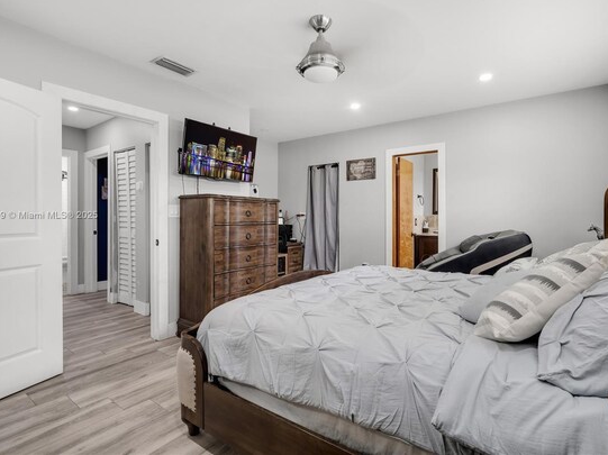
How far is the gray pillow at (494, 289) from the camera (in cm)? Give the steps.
Edge pixels: (467, 321), (521, 270)
Actual size ≈ 33.2 cm
Apparent size = √((521 - 467)² + (321 - 270)²) = 74 px
Focal length ≈ 330 px
Depth = focal length · actual size / apparent size = 330 · 33.2 / 74 = 148.1 cm
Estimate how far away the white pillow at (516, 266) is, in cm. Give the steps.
Edge pixels: (497, 270), (537, 263)
Actual size ≈ 27.8 cm
Apparent size = √((537 - 497)² + (270 - 263)²) = 41 px
Depth = focal length · actual size / apparent size = 330 · 27.8 / 41 = 223.8 cm
